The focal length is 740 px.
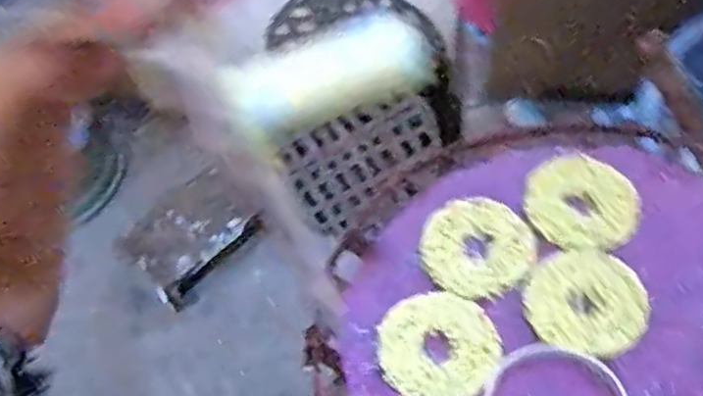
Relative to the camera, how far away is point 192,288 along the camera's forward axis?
1624mm

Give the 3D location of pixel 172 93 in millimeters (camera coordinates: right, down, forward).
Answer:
(-409, -237, 1709)

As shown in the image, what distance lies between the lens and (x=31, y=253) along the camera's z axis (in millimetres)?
387

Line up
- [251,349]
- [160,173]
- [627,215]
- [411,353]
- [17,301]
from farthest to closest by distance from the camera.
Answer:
[160,173], [251,349], [627,215], [411,353], [17,301]

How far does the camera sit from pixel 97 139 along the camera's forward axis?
1715mm

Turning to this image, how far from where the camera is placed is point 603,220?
21.03 inches

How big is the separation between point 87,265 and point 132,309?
0.14 m

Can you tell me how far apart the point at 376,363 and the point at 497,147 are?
210 mm

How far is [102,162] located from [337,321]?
1374 mm

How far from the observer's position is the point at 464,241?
0.54 metres

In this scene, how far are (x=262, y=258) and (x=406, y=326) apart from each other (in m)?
1.17

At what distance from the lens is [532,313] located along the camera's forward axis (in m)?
0.50

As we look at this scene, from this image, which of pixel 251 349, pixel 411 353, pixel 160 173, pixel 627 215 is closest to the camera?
pixel 411 353

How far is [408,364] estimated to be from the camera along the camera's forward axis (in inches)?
18.84

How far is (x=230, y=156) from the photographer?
175.4 centimetres

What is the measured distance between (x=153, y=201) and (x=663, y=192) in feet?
4.59

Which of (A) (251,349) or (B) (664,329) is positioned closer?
(B) (664,329)

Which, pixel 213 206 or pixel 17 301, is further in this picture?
pixel 213 206

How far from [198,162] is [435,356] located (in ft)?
4.41

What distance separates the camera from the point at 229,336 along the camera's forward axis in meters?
1.60

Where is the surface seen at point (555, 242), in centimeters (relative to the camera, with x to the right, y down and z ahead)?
(14.7, 3.2, 53.0)

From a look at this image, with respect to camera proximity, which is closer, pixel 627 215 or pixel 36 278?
pixel 36 278

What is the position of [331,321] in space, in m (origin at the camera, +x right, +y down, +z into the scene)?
(-0.014, 0.085, 0.510)
